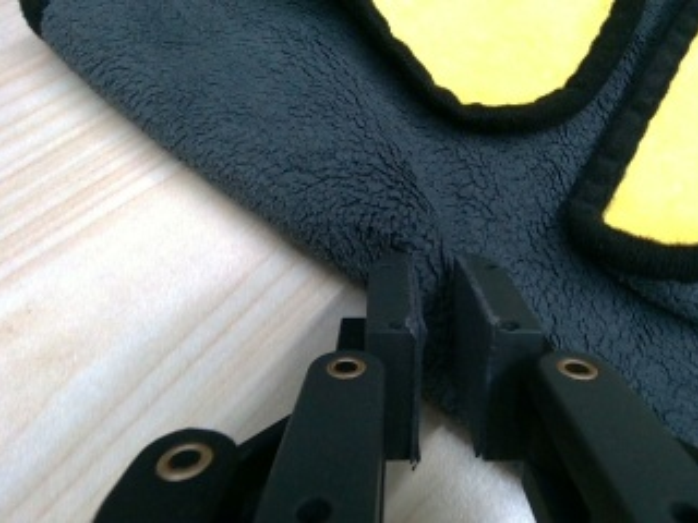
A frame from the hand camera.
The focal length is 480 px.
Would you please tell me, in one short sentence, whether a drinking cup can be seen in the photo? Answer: No, there is no drinking cup in view.
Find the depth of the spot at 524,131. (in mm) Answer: 127 mm.
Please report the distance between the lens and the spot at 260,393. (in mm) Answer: 108 mm.
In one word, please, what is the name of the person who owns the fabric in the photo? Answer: Unknown
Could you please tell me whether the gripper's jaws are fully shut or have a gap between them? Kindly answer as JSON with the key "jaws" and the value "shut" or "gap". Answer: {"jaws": "gap"}
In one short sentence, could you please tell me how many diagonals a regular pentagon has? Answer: A regular pentagon has five diagonals.
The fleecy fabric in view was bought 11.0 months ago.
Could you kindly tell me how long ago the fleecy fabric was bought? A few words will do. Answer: 11.0 months ago
